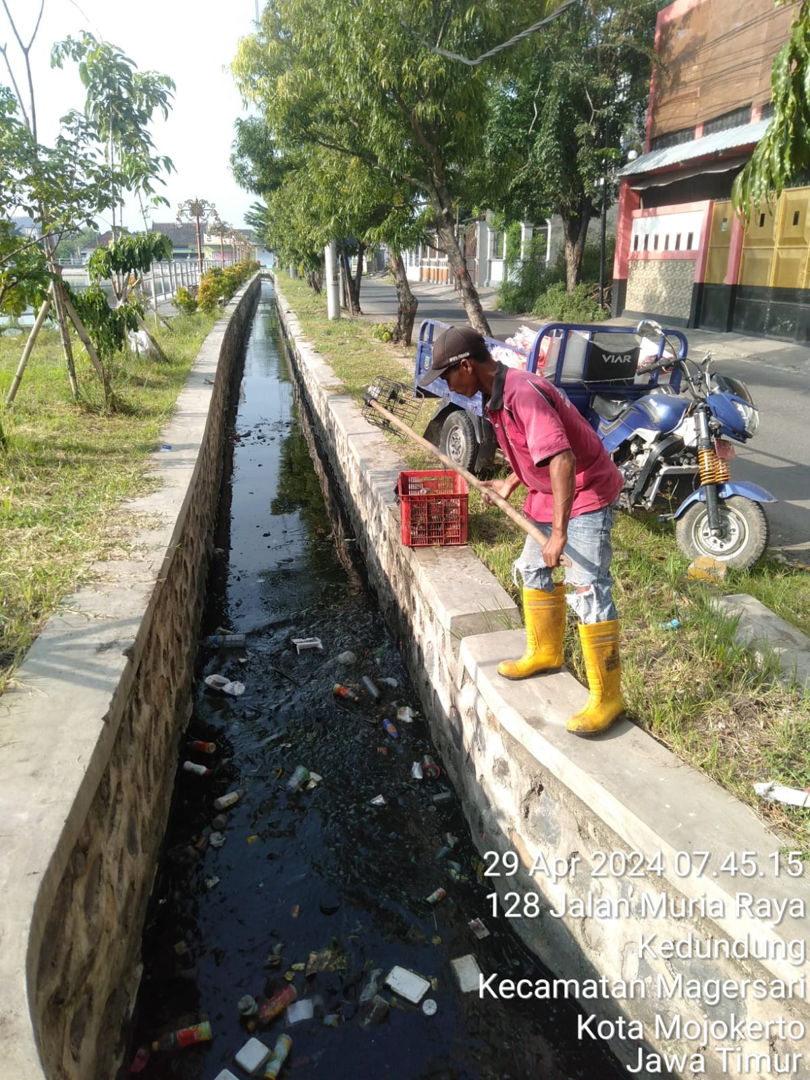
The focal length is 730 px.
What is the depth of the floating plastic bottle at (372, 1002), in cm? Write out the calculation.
Edge pixels: (371, 971), (374, 1025)
Actual size ~ 20.4 cm
Size in pixels = sqrt((374 - 371)**2 + (1025 - 971)**2) = 54 px
Depth = focal length * actual size / size in pixels = 730 * 20.4 / 54 = 275.8 cm
